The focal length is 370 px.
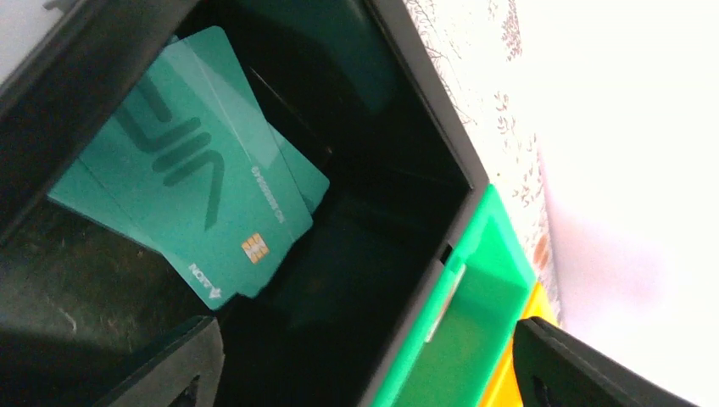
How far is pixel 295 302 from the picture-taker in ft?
0.478

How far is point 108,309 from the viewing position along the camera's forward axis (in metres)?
0.126

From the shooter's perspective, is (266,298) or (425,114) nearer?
(425,114)

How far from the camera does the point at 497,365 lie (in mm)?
216

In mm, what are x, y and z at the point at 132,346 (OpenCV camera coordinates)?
(-84, 53, 134)

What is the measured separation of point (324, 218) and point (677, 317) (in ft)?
1.856

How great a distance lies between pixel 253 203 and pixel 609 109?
1.019ft

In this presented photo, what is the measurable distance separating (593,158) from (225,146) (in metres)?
0.359

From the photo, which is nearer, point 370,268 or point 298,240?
point 370,268

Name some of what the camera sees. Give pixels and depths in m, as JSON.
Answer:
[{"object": "green tray", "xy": [475, 339], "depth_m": 0.224}, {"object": "black tray", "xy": [424, 93], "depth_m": 0.101}]

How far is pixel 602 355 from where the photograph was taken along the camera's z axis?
6.6 centimetres

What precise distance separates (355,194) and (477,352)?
0.134m

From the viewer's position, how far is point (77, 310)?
0.394ft

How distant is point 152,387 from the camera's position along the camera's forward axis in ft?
0.210

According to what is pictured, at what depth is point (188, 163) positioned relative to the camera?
0.396 ft

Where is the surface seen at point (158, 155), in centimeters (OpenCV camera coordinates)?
(-6.3, -1.5, 11.4)

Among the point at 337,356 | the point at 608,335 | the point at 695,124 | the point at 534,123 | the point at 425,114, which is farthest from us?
the point at 608,335

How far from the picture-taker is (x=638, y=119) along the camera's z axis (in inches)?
11.72
